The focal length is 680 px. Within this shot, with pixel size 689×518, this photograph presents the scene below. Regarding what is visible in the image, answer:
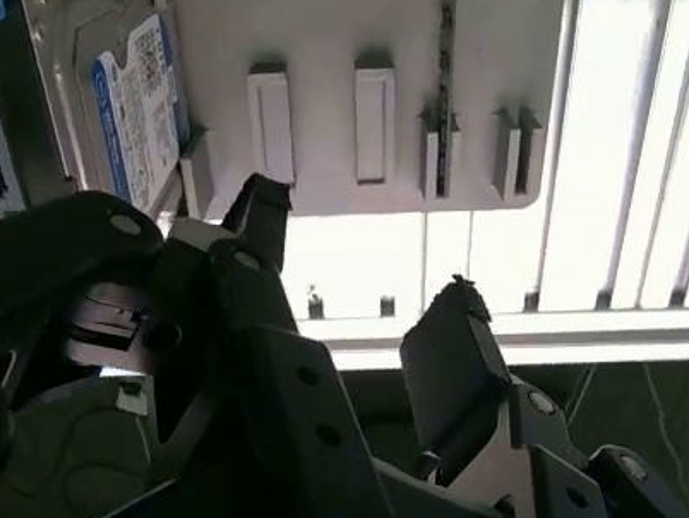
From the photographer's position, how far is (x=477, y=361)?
5.12 inches

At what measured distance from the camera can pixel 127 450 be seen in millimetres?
1404

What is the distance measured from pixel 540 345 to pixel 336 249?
0.133m

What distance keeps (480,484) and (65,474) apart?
1.536 metres

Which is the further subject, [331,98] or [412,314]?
[412,314]

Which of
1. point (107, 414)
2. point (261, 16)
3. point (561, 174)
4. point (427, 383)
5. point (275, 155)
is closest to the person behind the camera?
point (427, 383)

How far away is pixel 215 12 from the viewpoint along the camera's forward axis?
0.297 metres

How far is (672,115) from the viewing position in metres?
0.330

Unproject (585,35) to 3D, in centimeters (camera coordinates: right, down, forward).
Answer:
(10.7, -9.9, 31.3)

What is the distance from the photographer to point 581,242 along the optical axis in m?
0.363

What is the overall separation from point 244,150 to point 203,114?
0.082 ft

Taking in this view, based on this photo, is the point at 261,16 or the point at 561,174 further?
the point at 561,174

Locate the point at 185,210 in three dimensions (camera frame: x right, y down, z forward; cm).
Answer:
(-7.1, -2.2, 30.2)

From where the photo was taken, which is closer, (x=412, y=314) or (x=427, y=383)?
(x=427, y=383)

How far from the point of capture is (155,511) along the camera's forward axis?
0.068 meters

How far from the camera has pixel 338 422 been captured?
8.1 cm

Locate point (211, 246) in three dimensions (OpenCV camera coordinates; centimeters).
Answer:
(-2.2, -0.2, 11.4)

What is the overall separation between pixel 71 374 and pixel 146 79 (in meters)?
0.175

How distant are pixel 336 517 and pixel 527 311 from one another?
13.13 inches

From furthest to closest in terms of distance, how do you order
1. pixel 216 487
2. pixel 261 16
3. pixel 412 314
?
pixel 412 314 → pixel 261 16 → pixel 216 487

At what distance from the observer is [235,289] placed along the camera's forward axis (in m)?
0.104

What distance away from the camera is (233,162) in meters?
0.328

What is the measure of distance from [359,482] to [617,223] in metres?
0.319
